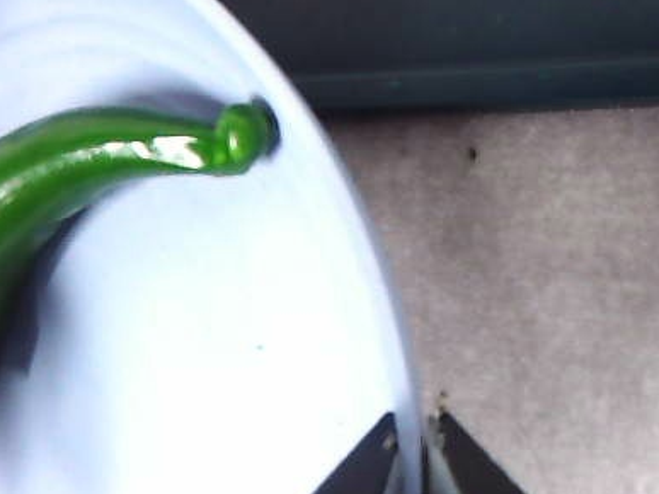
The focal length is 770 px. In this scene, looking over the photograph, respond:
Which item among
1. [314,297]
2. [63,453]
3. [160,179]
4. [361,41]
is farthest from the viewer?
[361,41]

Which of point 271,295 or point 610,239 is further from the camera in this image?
point 610,239

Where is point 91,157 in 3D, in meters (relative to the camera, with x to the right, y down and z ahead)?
(-0.049, -0.018, 0.167)

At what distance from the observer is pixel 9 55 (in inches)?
7.07

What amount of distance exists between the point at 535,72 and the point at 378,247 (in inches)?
4.74

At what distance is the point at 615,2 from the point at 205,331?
0.140 m

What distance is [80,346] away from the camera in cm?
19.5

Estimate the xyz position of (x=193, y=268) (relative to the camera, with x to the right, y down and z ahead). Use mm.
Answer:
(-30, 5, 173)

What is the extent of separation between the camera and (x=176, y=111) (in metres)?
0.165

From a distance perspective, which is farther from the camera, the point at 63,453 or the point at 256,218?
the point at 63,453

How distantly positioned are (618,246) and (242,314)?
4.25 inches

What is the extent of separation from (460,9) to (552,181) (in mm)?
60

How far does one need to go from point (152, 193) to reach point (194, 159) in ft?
0.090

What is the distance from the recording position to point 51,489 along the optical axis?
0.660 ft

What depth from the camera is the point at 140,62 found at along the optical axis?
163 millimetres

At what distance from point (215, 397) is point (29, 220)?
2.25 inches

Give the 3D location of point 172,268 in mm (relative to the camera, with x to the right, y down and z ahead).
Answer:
(-35, 5, 177)

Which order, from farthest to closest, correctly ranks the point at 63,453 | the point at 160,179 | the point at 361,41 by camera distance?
the point at 361,41, the point at 63,453, the point at 160,179

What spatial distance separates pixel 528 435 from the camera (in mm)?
219

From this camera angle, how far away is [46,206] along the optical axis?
0.178 metres

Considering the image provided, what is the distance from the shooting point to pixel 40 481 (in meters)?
0.203

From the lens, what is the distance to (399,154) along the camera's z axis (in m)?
0.247

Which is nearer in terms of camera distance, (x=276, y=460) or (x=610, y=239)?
(x=276, y=460)
